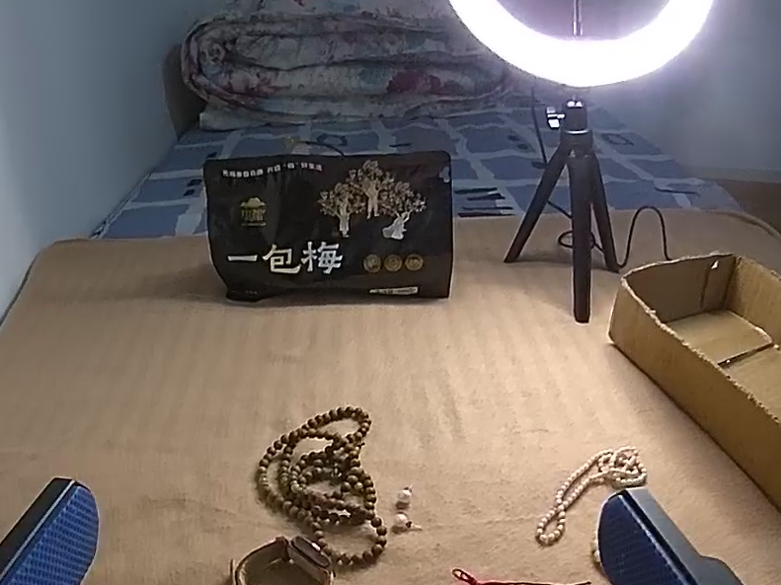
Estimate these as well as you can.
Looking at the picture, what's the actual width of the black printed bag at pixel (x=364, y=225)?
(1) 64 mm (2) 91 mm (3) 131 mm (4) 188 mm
(3)
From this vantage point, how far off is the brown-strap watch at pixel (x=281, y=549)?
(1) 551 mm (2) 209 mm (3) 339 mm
(3)
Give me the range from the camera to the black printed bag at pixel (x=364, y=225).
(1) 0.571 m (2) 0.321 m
(1)
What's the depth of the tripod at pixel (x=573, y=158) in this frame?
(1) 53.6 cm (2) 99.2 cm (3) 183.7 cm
(1)
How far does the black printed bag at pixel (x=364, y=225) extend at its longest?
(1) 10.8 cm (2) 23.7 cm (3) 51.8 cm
(2)
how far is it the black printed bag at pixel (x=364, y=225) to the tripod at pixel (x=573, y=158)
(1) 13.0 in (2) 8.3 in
(2)
